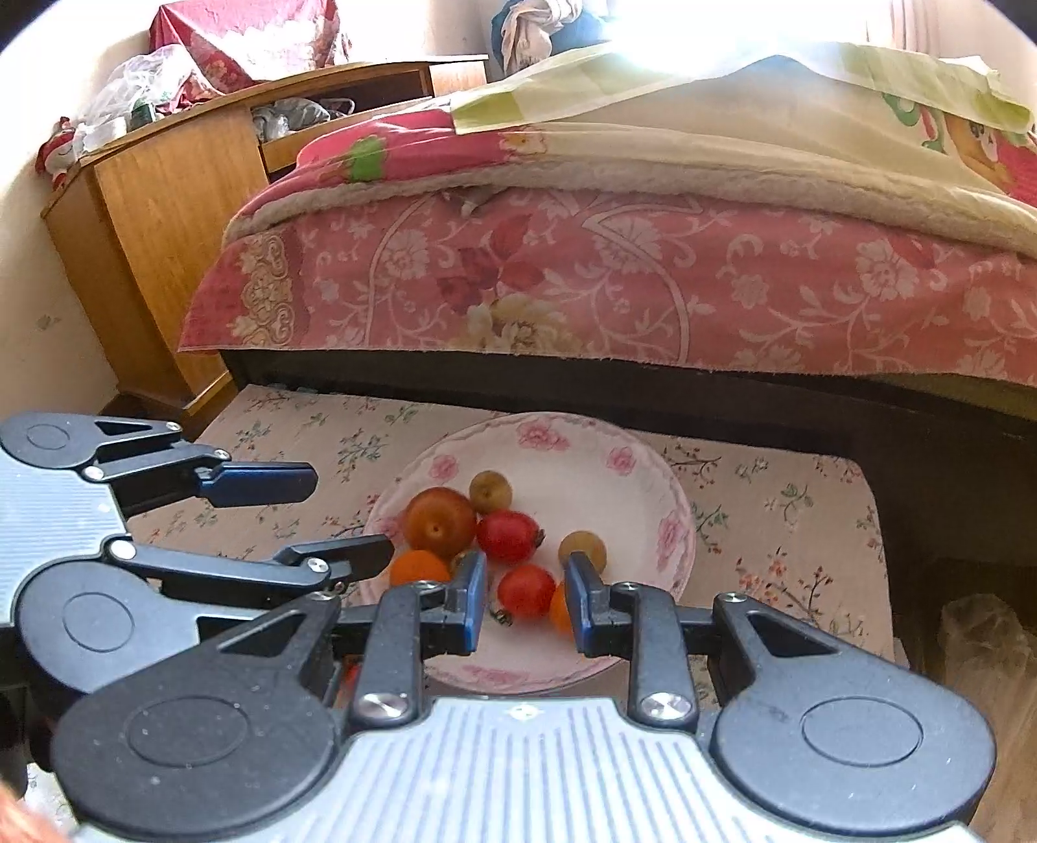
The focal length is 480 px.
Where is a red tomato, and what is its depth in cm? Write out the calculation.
Location: (524, 593)
Opposite edges: (517, 617), (534, 565)
Apparent span = √((534 - 517)² + (617 - 565)²) = 55 px
True span ≈ 2.7 cm
Depth = focal length × true span / apparent span = 480 × 2.7 / 55 = 23.6 cm
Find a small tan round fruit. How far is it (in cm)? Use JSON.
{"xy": [487, 490], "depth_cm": 27.7}
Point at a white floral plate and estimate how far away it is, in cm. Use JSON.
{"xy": [577, 472], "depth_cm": 30.0}
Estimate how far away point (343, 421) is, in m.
0.396
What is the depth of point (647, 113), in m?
0.244
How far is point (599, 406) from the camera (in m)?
0.335
